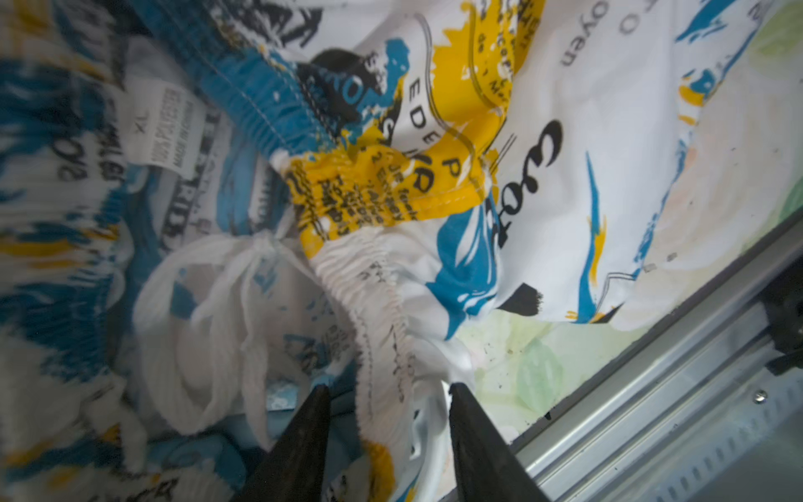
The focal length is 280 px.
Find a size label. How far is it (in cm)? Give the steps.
Position in the image: (168, 113)
Edges: (152, 165), (169, 83)
Size in pixels = sqrt((169 - 152)^2 + (165 - 83)^2) = 84 px
Real size: about 2.2 cm
Distance from the camera = focal length * real size / size in pixels = 280 * 2.2 / 84 = 7.3 cm
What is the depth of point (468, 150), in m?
0.090
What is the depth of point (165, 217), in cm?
8.1
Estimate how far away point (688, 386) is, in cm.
18.7
